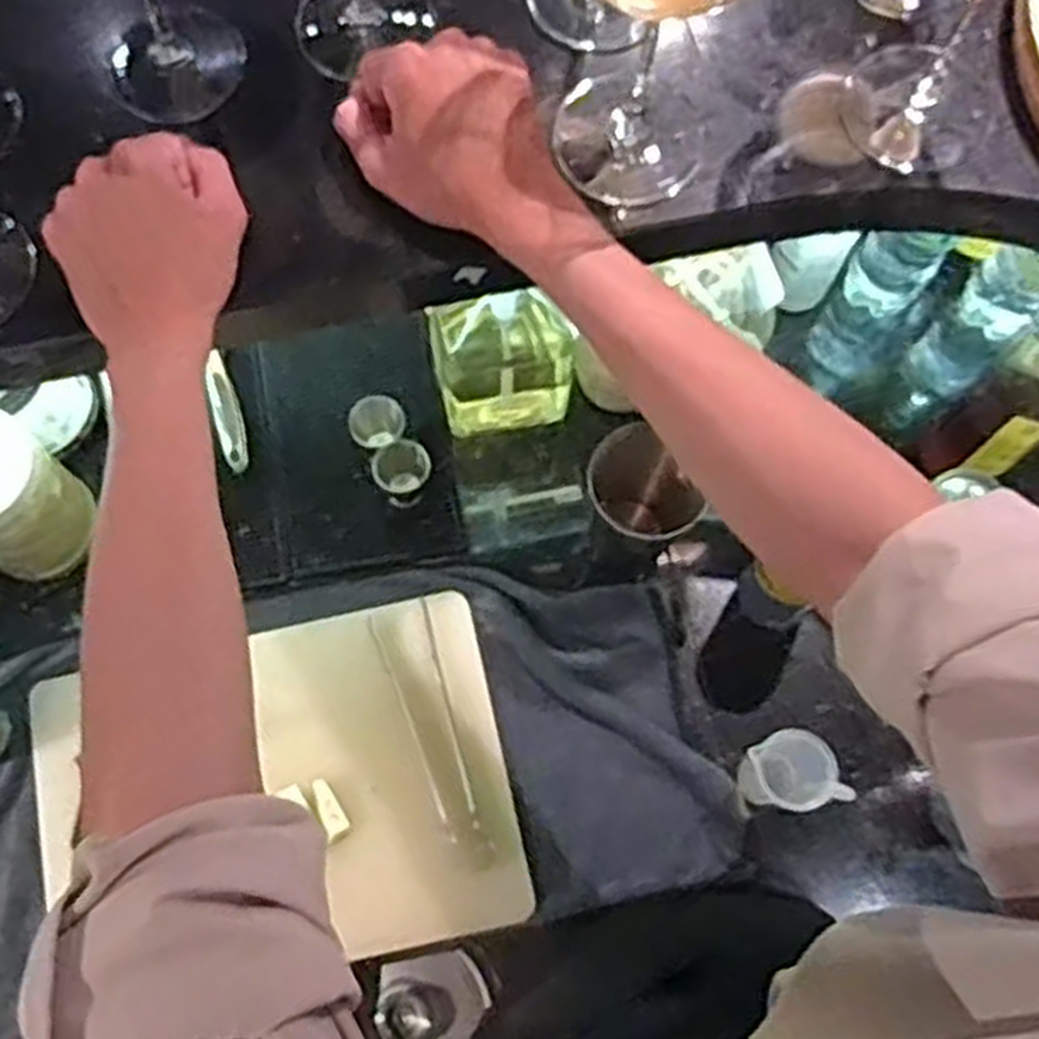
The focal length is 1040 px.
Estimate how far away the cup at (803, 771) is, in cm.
73.3
